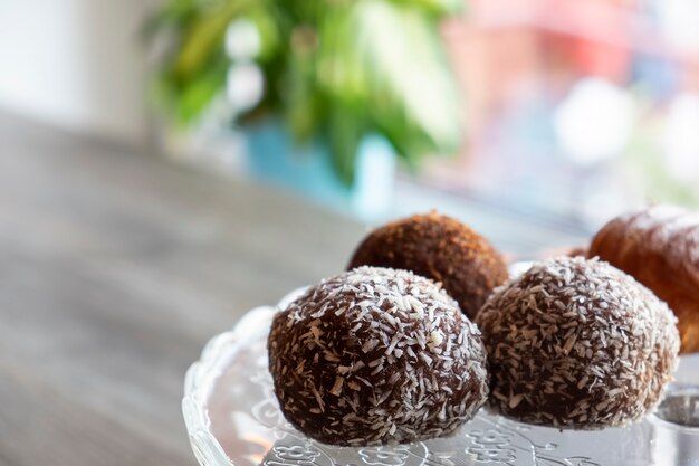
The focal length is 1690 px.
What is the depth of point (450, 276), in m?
0.532
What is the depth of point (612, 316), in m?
0.493
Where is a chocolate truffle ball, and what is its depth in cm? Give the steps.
Position in the image: (375, 361)
Edges: (270, 352), (485, 368)
Size in pixels = √((485 - 270)² + (368 - 352)²) = 216 px
Real size ≈ 6.1 cm
Depth = focal length · real size / size in pixels = 1690 · 6.1 / 216 = 47.7 cm
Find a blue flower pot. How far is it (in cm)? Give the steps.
Position in the image: (321, 171)
Edges: (247, 148), (392, 190)
Size in pixels = √((392 - 247)² + (190 - 148)²) = 151 px
Real size ≈ 13.0 cm
Depth = focal length · real size / size in pixels = 1690 · 13.0 / 151 = 145.5 cm
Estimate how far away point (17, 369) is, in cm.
66.5
